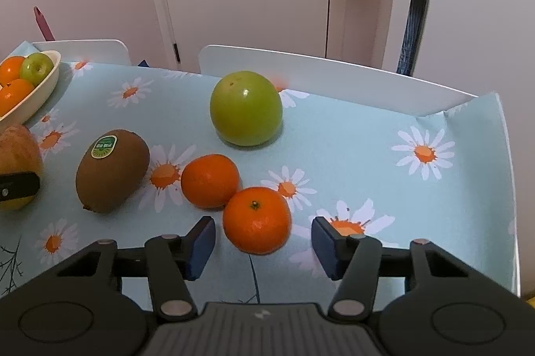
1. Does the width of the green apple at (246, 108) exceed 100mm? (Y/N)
N.
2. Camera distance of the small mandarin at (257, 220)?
14.9cm.
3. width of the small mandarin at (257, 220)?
3.8cm.
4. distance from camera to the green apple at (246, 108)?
19.4cm.
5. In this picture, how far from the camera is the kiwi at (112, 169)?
17.2cm.
